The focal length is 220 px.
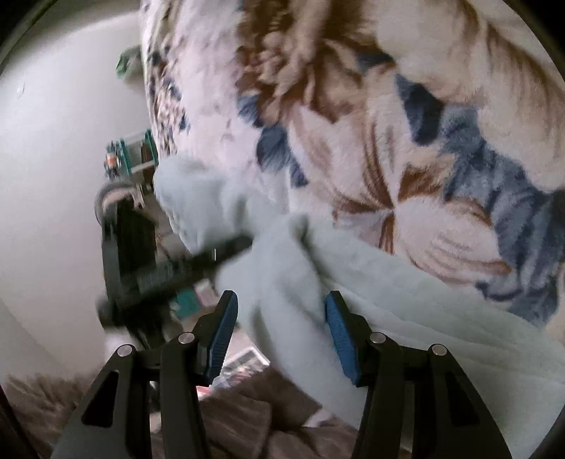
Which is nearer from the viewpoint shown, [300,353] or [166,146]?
[300,353]

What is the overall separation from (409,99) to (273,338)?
0.471 ft

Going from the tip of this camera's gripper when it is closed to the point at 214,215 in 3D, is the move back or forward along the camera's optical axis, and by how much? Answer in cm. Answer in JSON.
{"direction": "forward", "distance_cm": 5.8}

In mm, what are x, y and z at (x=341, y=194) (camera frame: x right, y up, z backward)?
(36, 27, -124)

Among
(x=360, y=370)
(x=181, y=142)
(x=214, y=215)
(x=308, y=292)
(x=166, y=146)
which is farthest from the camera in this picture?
(x=166, y=146)

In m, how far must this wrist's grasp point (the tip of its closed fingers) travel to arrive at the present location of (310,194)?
0.073

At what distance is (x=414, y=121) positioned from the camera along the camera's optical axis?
68 mm

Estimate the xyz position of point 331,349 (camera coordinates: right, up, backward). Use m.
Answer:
(0.027, -0.058, -0.102)

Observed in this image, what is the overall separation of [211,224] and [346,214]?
118 mm

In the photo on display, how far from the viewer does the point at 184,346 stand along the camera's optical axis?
6.7 cm

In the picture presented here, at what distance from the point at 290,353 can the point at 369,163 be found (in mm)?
112

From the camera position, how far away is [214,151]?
246 mm

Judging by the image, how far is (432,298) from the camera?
88 mm

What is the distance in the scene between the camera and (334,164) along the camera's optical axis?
0.117m

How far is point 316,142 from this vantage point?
120 mm

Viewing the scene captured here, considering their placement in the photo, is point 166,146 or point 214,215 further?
point 166,146

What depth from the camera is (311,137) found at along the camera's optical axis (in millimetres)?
121

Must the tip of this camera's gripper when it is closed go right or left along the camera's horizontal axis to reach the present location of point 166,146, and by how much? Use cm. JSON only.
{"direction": "left", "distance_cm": 31.1}

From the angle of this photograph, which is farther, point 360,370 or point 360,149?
point 360,149

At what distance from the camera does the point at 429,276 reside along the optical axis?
92 mm

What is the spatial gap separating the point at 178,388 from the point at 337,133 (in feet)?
0.434

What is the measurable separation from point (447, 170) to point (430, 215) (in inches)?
0.91

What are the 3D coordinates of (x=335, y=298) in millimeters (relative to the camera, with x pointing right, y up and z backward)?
(28, -30, -105)

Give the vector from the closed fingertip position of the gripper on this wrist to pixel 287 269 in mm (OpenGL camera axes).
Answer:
(3, 19, -1)

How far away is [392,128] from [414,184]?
0.027 m

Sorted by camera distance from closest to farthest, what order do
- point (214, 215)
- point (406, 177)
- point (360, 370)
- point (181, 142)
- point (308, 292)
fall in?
point (360, 370)
point (406, 177)
point (308, 292)
point (214, 215)
point (181, 142)

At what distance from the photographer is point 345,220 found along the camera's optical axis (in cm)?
13.1
